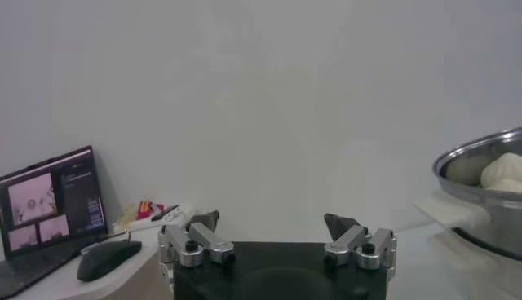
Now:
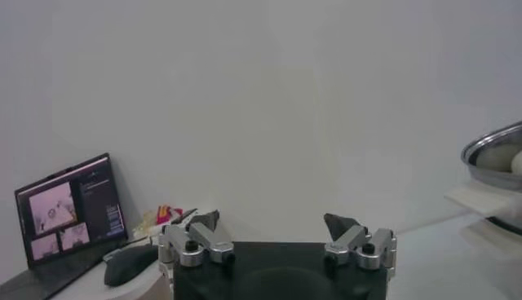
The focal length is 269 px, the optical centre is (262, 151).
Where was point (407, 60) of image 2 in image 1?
[392, 68]
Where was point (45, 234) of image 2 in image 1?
[23, 225]
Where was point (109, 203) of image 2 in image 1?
[90, 196]
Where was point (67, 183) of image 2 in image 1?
[48, 174]
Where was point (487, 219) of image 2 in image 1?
[452, 229]
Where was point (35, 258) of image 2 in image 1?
[12, 248]
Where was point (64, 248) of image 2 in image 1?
[43, 240]
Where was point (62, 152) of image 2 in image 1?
[44, 143]
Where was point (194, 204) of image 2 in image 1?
[177, 200]
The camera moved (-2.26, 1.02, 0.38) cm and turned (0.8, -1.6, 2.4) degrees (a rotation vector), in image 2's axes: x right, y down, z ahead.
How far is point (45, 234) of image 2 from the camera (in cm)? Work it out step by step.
Same point in image 1: (23, 225)
Lens distortion: small
Without the rotation = (23, 225) rotated by (-0.8, 1.6, -2.4) degrees = (38, 237)
Shift in x = 38 - 45 = -7 px, too small to triangulate
Estimated depth ≈ 80.6 cm
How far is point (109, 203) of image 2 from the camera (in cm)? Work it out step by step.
Same point in image 1: (90, 196)
Lens distortion: small
Without the rotation = (90, 196) rotated by (-0.8, 1.6, -2.4) degrees = (102, 206)
Shift in x = 102 - 109 = -7 px, too small to triangulate
Estimated depth ≈ 76.3 cm
